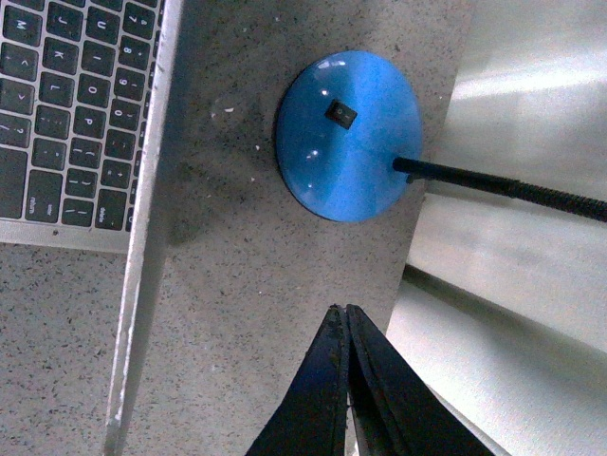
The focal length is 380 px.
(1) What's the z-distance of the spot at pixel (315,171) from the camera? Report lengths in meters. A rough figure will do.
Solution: 0.30 m
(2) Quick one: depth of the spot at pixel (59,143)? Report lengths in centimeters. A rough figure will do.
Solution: 23 cm
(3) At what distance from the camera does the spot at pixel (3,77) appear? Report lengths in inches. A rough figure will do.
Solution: 8 in
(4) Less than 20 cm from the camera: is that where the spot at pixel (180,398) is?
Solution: No
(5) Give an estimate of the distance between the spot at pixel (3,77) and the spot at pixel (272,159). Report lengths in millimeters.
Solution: 172 mm
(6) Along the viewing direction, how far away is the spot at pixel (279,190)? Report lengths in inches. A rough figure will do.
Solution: 12 in
